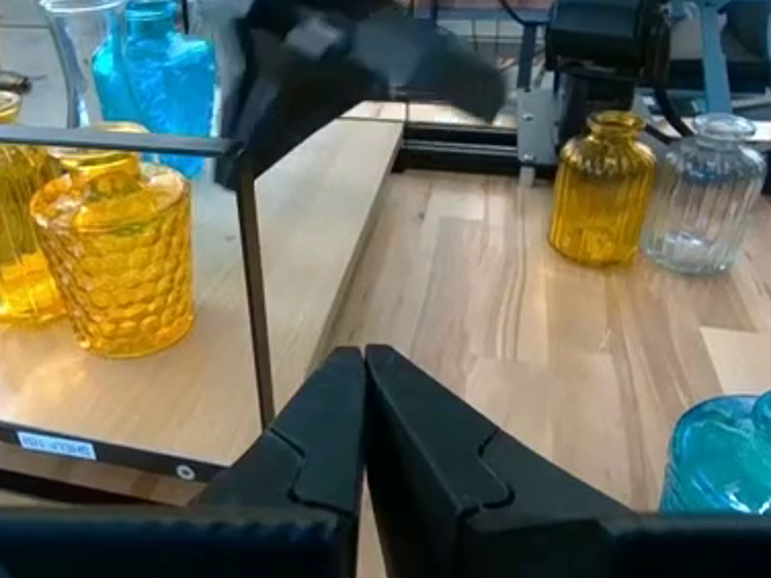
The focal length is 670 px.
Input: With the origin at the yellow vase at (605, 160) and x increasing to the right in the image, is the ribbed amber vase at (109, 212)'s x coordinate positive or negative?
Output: Negative
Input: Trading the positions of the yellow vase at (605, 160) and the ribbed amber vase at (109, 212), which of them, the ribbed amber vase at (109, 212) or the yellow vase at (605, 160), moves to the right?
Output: The ribbed amber vase
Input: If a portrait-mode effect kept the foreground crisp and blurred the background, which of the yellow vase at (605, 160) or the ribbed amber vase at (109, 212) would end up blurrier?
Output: The yellow vase
